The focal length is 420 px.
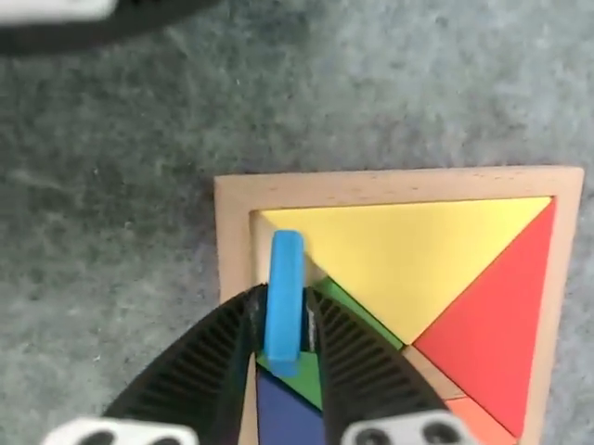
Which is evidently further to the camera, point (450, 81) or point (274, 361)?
point (450, 81)

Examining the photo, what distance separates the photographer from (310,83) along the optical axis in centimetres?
12.2

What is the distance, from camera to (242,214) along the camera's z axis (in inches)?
4.73

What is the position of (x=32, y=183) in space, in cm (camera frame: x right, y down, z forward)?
(-7.3, -1.1, 11.2)

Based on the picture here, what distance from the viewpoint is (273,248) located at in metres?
0.121

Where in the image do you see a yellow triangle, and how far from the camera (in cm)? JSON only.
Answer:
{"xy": [408, 245], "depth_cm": 13.4}

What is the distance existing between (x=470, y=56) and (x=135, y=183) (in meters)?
0.108

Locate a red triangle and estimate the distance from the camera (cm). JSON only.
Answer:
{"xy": [492, 320], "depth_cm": 14.9}

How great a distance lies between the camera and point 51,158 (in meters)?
0.112

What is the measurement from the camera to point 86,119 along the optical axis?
111mm

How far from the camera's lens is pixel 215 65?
0.377 feet

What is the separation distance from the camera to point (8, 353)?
0.123 m

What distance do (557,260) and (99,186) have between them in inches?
5.95

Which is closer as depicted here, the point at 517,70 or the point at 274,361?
the point at 274,361

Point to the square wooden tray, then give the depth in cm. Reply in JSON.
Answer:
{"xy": [233, 251], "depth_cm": 12.3}

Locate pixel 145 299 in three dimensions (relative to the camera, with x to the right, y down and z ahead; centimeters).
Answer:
(-4.9, 2.4, 12.9)

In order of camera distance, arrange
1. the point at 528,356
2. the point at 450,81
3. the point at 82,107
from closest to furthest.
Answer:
the point at 82,107 < the point at 450,81 < the point at 528,356

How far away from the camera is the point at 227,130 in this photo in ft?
0.395

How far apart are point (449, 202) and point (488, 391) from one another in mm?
78
